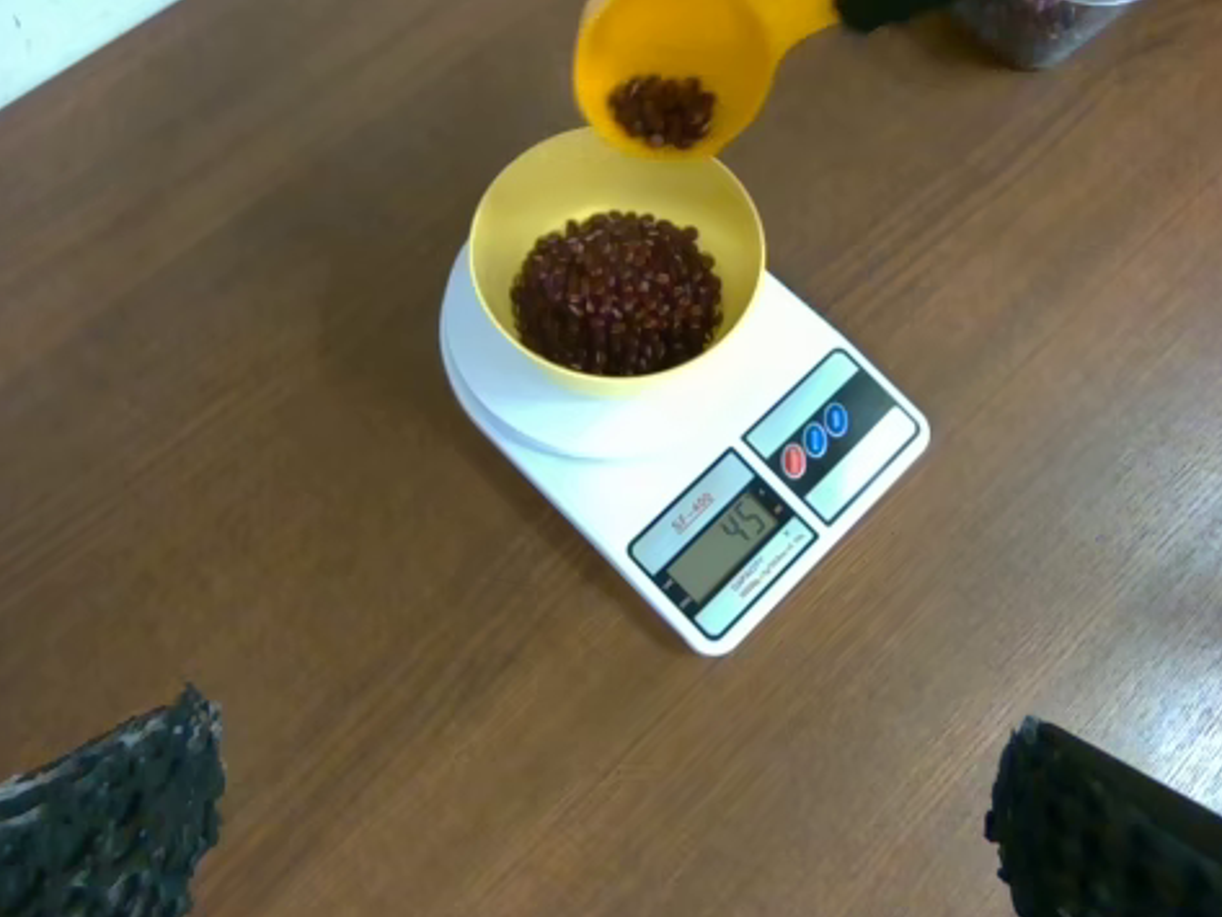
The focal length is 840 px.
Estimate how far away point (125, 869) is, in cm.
7.9
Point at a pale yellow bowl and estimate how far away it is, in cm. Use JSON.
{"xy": [572, 179], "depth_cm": 37.5}
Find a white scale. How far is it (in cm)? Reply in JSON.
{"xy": [719, 473], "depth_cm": 37.4}
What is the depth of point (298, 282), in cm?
43.1
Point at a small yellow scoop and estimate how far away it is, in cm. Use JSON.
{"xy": [714, 40], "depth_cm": 26.8}
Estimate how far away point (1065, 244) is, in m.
0.44
